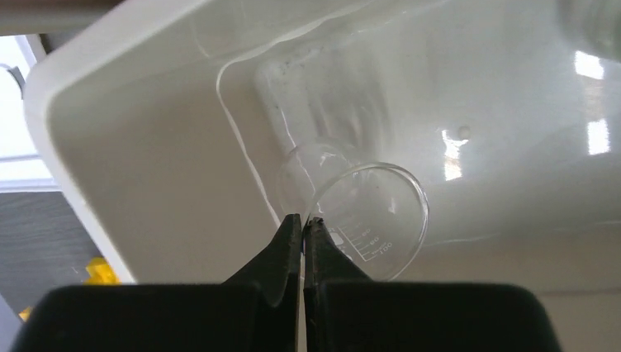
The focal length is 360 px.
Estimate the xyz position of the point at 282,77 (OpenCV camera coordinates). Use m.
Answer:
(-0.019, -0.067, 0.242)

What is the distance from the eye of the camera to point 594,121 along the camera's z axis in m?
0.19

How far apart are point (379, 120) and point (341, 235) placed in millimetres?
81

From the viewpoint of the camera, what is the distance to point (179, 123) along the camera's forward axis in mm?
188

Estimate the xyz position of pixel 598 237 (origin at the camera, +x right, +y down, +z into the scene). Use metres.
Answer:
(0.174, 0.037, 0.214)

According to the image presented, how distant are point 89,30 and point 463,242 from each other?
0.24 m

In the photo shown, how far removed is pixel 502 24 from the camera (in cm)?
18.9

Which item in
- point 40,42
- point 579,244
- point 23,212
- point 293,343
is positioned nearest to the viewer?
point 293,343

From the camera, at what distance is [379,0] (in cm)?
19.2

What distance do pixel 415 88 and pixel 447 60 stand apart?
0.02m

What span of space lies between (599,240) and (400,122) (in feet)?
0.45

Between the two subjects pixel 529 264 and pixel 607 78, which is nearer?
pixel 607 78

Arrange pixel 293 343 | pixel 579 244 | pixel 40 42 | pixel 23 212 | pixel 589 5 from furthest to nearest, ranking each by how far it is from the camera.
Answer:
pixel 23 212 > pixel 40 42 > pixel 579 244 > pixel 589 5 > pixel 293 343

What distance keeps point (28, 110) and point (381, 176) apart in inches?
7.47

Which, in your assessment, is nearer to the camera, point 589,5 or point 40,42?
point 589,5

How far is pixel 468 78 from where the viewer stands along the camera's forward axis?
0.21 meters

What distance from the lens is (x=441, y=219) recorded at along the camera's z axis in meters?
0.25

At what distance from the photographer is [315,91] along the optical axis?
23.9cm

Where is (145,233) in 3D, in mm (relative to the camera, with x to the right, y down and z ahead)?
(-75, 26, 162)

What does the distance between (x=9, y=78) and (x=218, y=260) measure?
12.21 inches

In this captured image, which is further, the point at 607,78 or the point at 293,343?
the point at 607,78

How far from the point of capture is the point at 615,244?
0.21 metres

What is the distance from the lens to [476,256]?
0.792 ft
